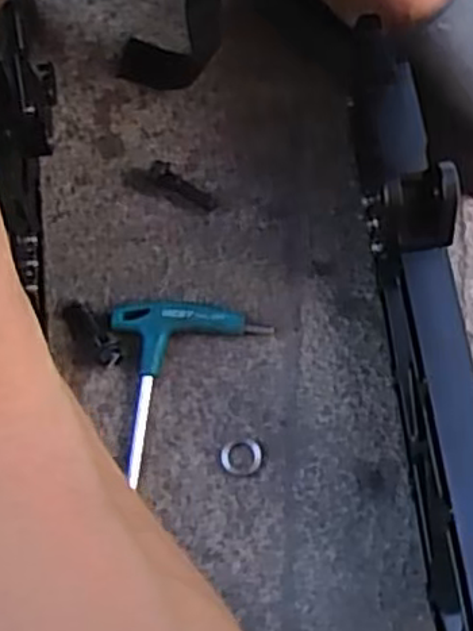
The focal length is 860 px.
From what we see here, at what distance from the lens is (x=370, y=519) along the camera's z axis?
498 mm

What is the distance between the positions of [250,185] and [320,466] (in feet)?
0.620

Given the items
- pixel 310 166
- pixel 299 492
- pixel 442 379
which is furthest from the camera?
pixel 310 166

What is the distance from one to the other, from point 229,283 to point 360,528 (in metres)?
0.171

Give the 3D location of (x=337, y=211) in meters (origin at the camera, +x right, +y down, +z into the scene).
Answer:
(0.065, -0.067, 0.554)

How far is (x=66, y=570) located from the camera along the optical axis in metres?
0.167

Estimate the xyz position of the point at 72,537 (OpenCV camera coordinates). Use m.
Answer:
(-0.033, 0.045, 0.173)

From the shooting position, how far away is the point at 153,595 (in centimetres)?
17.7

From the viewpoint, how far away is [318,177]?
0.563 m

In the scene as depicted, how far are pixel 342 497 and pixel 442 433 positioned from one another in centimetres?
11.2

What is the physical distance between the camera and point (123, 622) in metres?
0.168

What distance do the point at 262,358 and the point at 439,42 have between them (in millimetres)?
217

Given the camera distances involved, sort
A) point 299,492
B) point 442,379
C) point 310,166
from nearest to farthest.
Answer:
point 442,379
point 299,492
point 310,166

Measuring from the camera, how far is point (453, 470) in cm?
40.4

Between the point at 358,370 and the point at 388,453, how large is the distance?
53 mm

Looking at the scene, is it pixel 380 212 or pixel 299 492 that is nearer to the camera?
pixel 380 212

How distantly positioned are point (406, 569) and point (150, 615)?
1.126 feet

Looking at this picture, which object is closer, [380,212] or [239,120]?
[380,212]

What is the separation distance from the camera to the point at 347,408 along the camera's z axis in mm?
517

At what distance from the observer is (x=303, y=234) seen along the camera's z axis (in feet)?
1.814

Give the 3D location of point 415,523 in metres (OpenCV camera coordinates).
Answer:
(0.104, 0.121, 0.493)

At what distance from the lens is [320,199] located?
0.559m
